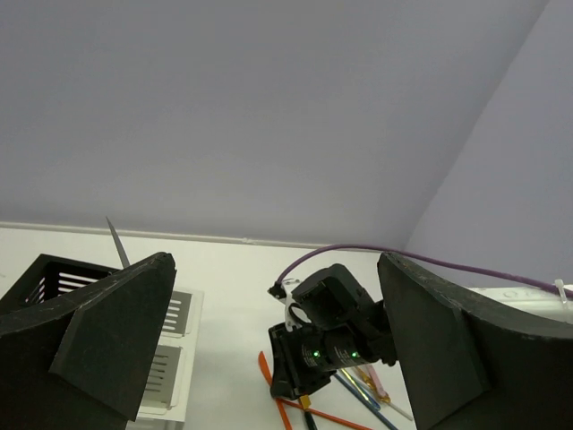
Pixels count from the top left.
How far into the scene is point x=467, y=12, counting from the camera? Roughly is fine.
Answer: 76 centimeters.
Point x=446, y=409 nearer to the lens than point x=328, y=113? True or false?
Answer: True.
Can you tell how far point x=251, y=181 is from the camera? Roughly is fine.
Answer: 82 centimeters.
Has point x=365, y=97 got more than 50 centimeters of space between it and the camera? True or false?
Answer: True.
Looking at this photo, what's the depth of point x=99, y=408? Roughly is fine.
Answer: 9 centimeters.
